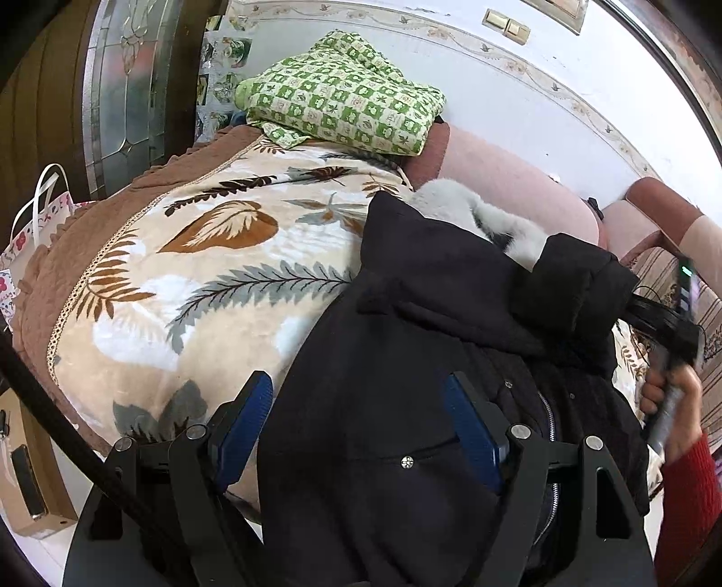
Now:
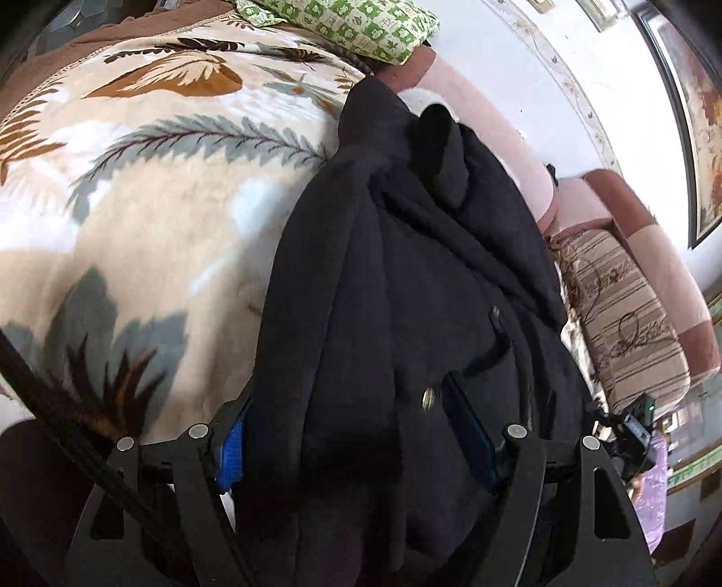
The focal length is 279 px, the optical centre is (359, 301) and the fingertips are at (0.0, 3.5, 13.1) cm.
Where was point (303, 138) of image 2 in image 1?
[330, 268]
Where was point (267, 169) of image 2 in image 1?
[300, 305]
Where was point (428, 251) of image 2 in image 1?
[431, 343]
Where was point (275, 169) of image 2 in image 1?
[306, 304]
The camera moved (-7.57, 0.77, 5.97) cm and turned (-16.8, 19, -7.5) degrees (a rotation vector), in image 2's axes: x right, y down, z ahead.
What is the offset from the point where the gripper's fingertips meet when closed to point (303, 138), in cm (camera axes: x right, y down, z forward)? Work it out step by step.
In image 1: (330, 268)
Lens distortion: too large to triangulate
Estimated depth ≈ 22.4 cm
Right of the camera ≈ -5.2 cm
Down from the camera ≈ -15.2 cm
Offset = (right, down, depth) - fingertips = (-5.2, -15.2, 22.4) - (0.0, 3.5, 13.1) = (-5.2, -18.7, 9.3) cm
Would the fingertips close on that exact spot? no
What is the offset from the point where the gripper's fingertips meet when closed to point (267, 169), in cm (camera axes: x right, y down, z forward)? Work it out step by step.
In image 1: (300, 305)
Lens distortion: too large to triangulate
Estimated depth ≈ 17.2 cm
Right of the camera ≈ -6.5 cm
Down from the camera ≈ -9.3 cm
Offset = (right, down, depth) - fingertips = (-6.5, -9.3, 17.2) - (0.0, 3.5, 13.1) = (-6.5, -12.8, 4.1) cm
Would the fingertips close on that exact spot? no
